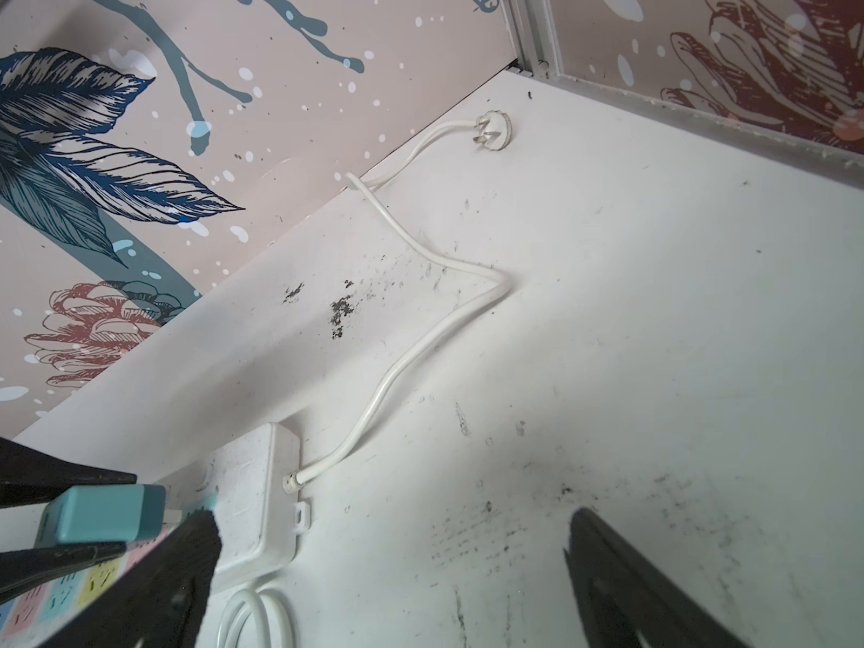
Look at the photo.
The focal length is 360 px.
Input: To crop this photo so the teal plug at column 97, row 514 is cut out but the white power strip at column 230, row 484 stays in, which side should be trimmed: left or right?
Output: Left
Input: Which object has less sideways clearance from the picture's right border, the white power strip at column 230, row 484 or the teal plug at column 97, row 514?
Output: The white power strip
